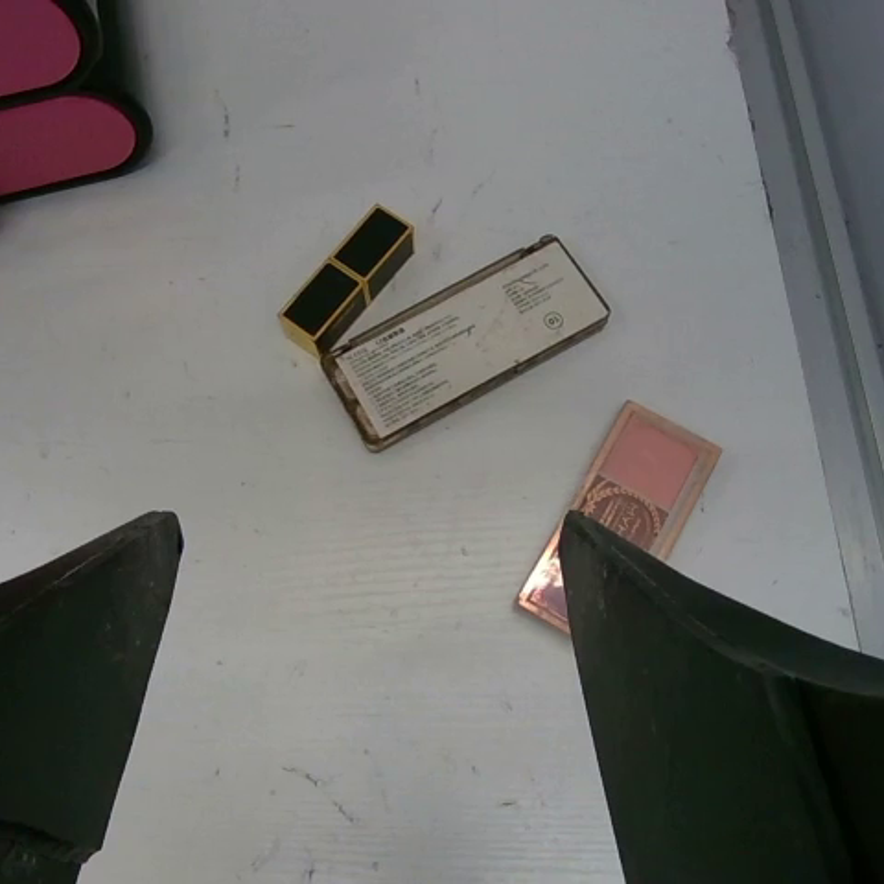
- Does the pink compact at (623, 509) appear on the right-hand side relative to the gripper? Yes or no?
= Yes
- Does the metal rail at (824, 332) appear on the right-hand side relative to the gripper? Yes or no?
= Yes
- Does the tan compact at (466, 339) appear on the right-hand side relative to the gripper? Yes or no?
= Yes
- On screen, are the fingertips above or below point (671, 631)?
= Above
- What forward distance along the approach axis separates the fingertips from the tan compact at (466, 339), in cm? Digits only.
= 16.9
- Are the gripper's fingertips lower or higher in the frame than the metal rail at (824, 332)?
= Lower
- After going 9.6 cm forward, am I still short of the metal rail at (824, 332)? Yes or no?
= Yes
